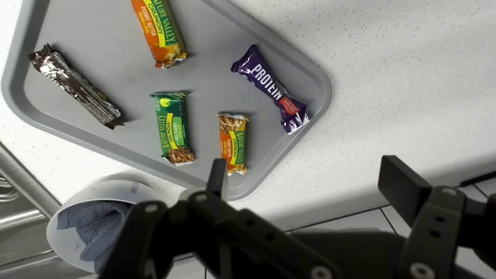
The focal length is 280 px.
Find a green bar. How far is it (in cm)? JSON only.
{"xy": [172, 125], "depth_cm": 43.2}
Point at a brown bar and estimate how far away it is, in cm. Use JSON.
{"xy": [75, 87], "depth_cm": 37.8}
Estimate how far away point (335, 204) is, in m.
0.61
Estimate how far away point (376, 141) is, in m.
0.52
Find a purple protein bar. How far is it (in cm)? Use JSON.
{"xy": [267, 85], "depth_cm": 40.3}
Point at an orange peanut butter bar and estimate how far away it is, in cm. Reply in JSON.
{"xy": [234, 142], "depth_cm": 45.6}
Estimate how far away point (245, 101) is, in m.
0.45
